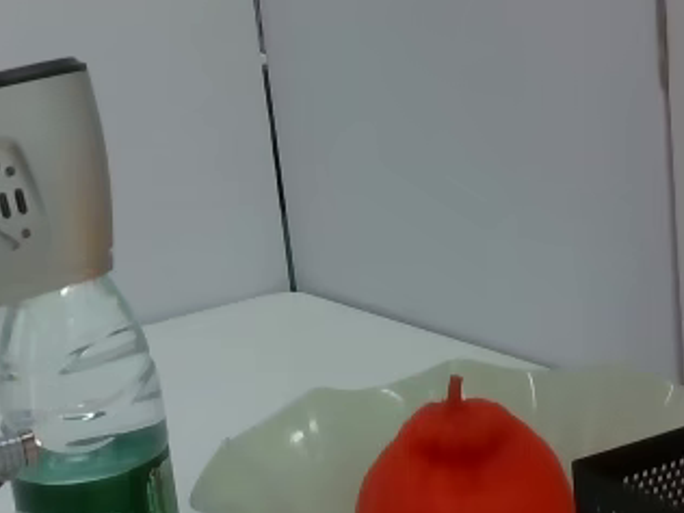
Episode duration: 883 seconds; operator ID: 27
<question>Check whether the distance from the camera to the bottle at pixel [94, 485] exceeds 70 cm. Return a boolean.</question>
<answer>False</answer>
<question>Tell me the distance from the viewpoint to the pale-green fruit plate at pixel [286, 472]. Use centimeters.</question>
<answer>55.9</answer>
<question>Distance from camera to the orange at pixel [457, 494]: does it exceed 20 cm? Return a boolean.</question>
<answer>True</answer>
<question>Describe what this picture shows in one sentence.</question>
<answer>A bright red-orange fruit-like object sits in front of a pale-green wavy-edged dish on a white surface, with a clear bottle with a green label on the left, a beige device above it, and a black perforated object at the lower right.</answer>
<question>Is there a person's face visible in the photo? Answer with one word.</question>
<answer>No</answer>
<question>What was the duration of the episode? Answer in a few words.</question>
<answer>883 seconds</answer>
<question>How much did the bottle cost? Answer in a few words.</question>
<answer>Can't tell from the photo.</answer>
